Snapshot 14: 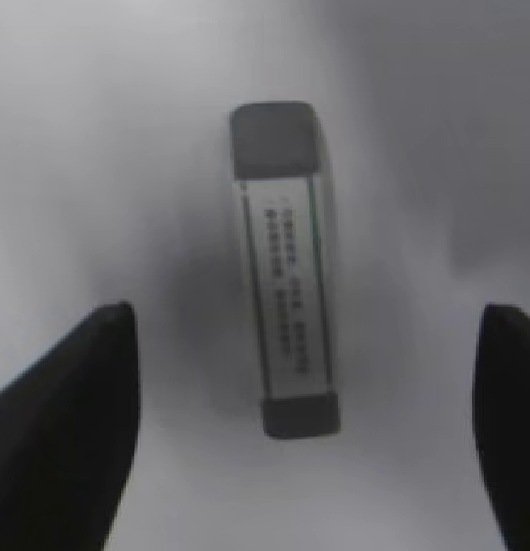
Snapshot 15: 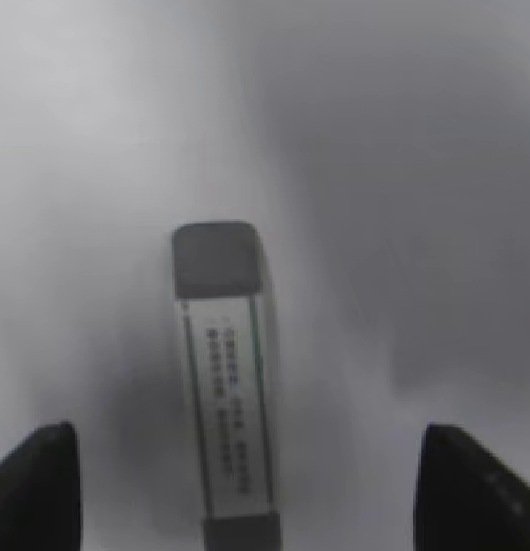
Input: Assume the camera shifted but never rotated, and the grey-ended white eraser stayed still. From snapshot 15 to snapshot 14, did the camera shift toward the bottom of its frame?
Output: yes
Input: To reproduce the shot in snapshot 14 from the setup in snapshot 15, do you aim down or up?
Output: down
